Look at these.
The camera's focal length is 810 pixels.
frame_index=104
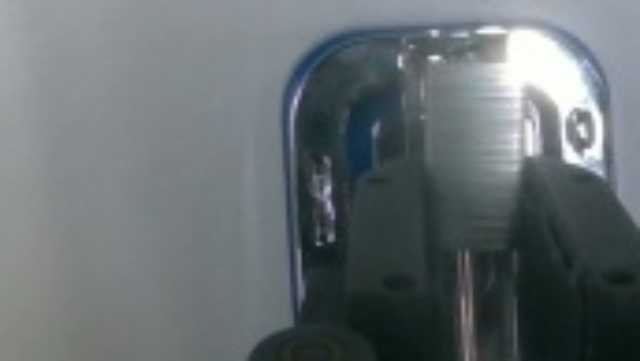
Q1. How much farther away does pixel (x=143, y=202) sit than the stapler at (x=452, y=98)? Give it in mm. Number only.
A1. 54

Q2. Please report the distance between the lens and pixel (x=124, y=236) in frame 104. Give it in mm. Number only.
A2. 153

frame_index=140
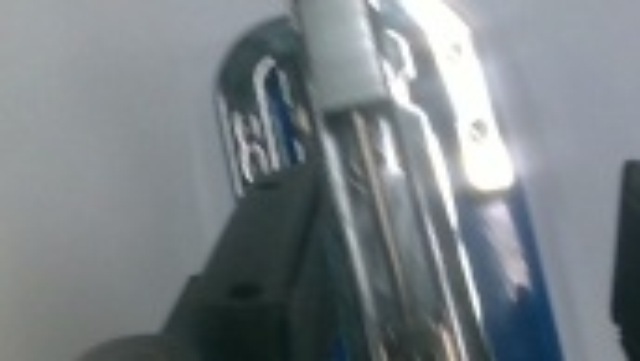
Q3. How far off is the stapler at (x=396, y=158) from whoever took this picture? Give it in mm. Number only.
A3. 139

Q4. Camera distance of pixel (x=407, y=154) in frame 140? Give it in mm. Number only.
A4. 139

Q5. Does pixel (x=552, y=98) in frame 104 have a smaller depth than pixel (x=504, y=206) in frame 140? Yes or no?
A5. Yes

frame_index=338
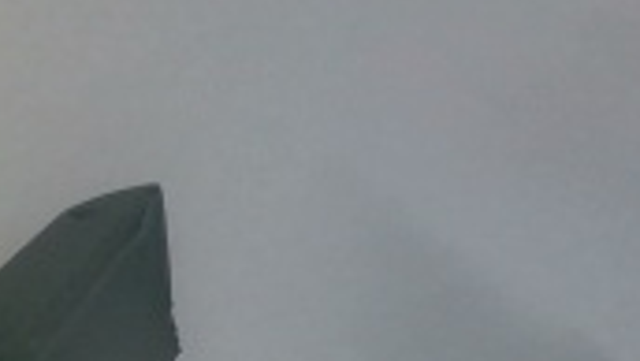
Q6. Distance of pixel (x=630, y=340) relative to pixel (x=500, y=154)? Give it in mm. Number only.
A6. 46

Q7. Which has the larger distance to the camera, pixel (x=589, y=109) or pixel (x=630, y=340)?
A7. pixel (x=589, y=109)

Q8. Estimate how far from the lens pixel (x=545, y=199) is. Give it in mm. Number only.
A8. 156

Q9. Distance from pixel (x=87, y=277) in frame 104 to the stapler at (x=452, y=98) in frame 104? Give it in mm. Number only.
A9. 85

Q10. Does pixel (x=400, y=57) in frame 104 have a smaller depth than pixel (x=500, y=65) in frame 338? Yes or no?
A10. Yes

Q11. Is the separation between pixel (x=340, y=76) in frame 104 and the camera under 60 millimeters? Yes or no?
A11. No

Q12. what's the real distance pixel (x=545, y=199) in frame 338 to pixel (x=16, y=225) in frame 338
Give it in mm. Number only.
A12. 111

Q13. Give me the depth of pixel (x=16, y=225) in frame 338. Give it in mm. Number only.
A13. 180

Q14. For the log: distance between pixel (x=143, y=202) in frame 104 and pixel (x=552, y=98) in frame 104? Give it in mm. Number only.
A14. 76

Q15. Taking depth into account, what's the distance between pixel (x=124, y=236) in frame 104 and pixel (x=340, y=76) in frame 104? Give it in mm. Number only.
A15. 51

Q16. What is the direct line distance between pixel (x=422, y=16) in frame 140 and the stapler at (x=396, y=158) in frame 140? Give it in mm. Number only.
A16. 37

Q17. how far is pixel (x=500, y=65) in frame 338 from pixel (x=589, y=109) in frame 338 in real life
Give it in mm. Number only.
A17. 23

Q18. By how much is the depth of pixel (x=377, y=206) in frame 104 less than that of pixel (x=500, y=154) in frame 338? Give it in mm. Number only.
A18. 72

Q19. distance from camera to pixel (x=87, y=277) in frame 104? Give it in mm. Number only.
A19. 154

